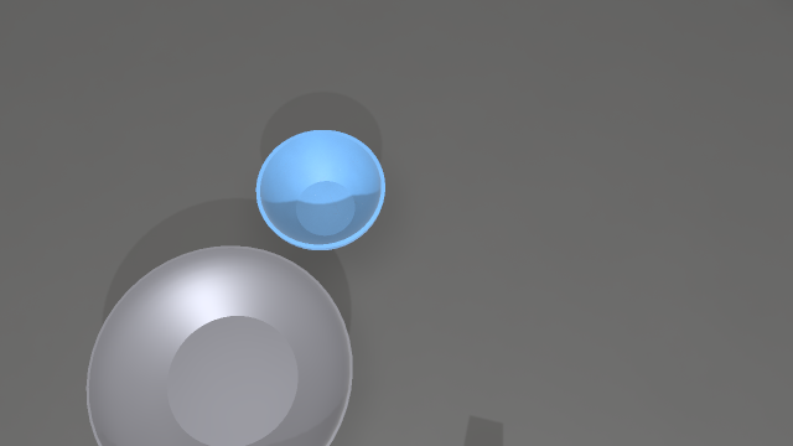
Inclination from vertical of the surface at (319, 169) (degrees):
37
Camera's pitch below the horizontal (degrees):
70
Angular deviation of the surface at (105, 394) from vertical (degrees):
37
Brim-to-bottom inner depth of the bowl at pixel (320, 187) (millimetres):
38
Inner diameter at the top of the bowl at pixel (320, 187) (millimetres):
82
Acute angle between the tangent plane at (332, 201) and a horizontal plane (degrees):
0
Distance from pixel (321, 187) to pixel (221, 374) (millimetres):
150
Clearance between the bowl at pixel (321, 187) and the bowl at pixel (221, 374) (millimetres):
11
